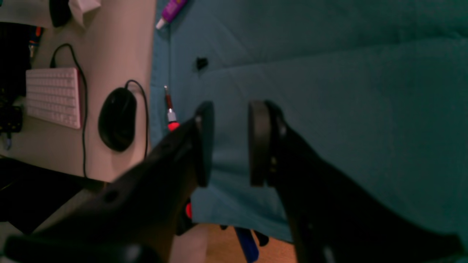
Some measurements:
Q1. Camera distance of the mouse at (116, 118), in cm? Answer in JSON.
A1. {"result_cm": 31}

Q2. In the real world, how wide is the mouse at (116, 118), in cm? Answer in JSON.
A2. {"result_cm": 6}

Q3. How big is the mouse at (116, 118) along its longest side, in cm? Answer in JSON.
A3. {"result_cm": 10}

